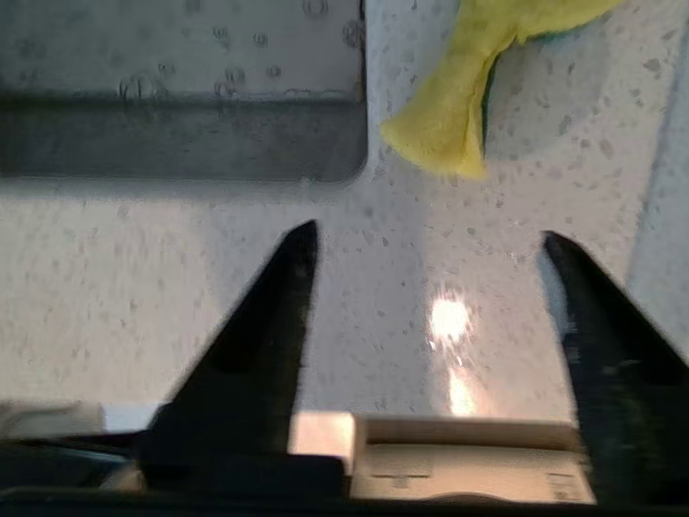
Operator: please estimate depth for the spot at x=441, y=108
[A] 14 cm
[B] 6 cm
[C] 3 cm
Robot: [A]
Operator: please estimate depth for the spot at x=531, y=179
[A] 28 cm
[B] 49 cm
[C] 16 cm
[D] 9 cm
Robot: [C]
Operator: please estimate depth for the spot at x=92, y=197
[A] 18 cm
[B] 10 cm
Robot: [A]
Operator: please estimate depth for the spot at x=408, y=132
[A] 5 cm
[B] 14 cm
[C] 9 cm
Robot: [B]
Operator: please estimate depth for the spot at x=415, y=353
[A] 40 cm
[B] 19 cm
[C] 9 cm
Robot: [B]
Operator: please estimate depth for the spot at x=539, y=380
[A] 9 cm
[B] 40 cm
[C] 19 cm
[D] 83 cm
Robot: [C]
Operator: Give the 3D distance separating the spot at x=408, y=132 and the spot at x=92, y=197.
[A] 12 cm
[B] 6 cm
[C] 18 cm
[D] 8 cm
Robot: [A]
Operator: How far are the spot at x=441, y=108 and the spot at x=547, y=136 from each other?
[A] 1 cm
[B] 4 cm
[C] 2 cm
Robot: [B]
